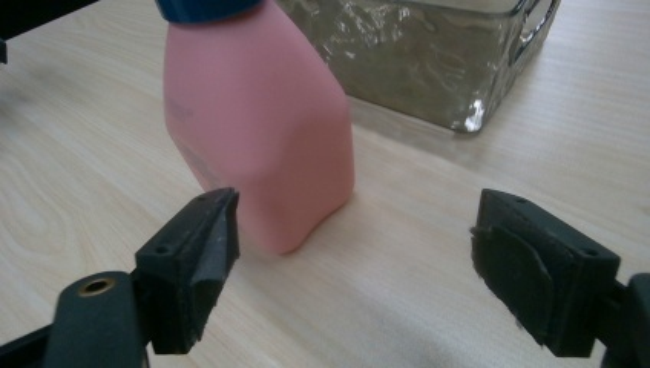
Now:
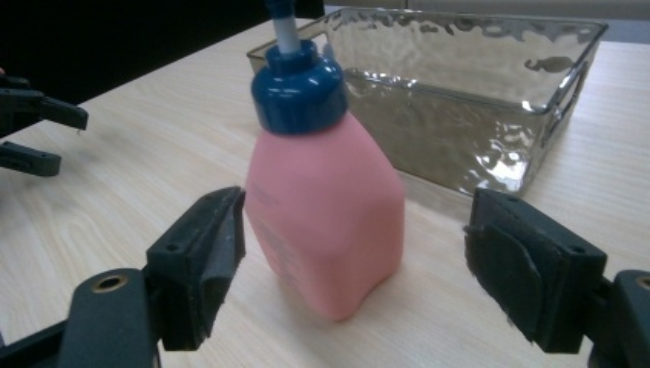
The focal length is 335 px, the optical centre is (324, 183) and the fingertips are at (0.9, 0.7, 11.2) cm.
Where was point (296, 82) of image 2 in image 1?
out of view
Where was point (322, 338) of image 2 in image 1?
[266, 273]
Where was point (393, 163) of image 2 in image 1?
[349, 89]
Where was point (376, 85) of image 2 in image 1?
out of view
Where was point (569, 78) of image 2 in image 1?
out of view
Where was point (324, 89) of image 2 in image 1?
out of view
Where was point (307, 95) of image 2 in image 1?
out of view
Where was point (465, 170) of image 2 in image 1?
[424, 94]
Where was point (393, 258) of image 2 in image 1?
[343, 186]
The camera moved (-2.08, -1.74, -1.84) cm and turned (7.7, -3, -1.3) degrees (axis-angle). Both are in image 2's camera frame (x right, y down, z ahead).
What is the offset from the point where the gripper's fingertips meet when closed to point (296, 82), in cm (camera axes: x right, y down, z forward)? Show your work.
Match in image 1: out of view, so can't triangulate
Depth by eye ≈ 12.1 cm
Right of the camera = (x - centre x) × depth / focal length = (296 - 324) × 12.1 / 335 = -1.0 cm
Down from the camera = (y - centre y) × depth / focal length = (82 - 183) × 12.1 / 335 = -3.6 cm
Offset = (right, down, depth) - fingertips = (-1.0, -3.6, 12.1) - (0.9, 0.7, 11.2) = (-1.9, -4.3, 0.9) cm
Between the fingers? no
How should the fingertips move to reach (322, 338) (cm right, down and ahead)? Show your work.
Match in image 1: (266, 273)
Lens distortion: small
With the camera's turn undone = (266, 273) rotated by (-7.7, 3, 1.3) degrees = (279, 321)
Shift in x = 279 - 322 = -43 px
Pixels from centre = 279 - 324 = -45 px
Depth = (focal length × move right - pixels from centre × move ahead) / shift = (335 × (-2.08) - (-45) × (-1.84)) / (-43) = (-696.8 - 82.8) / (-43) = -779.6 / (-43) = 18.1 cm
Right of the camera = (x - centre x) × depth / focal length = (322 - 324) × 18.1 / 335 = -0.1 cm
Down from the camera = (y - centre y) × depth / focal length = (338 - 183) × 18.1 / 335 = 8.4 cm
Offset = (right, down, depth) - fingertips = (-0.1, 8.4, 18.1) - (0.9, 0.7, 11.2) = (-1.0, 7.7, 6.9) cm
Between the fingers? no
